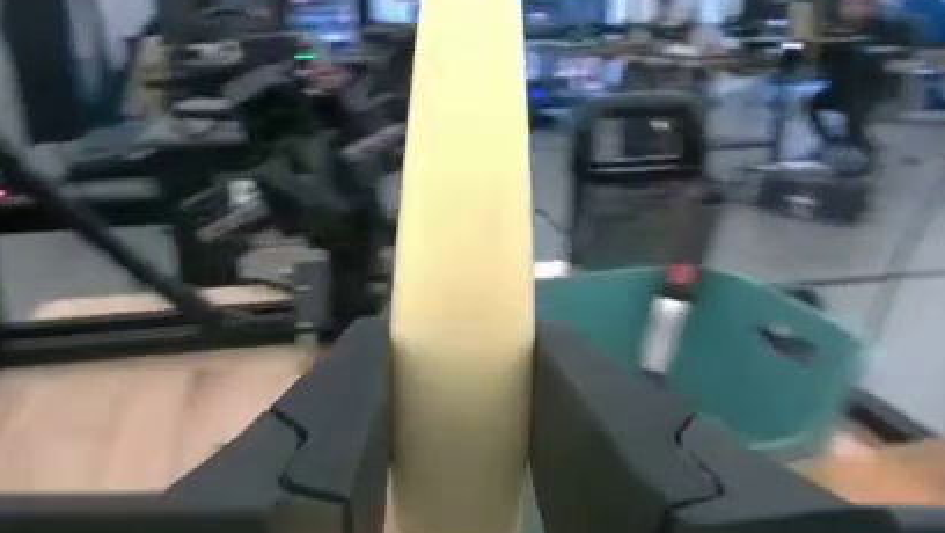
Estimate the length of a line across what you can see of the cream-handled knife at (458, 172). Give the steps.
Real span ≈ 1.6 cm
Endpoints: (404, 172), (529, 172)
Span in pixels = 529 - 404 = 125 px
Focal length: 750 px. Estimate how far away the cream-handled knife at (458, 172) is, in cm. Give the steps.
Depth = focal length × real span / span in pixels = 750 × 1.6 / 125 = 9.6 cm
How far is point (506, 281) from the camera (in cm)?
9.4
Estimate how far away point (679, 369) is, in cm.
58.1
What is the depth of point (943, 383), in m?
2.369
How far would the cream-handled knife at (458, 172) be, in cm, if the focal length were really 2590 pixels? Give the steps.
Depth = focal length × real span / span in pixels = 2590 × 1.6 / 125 = 33.2 cm
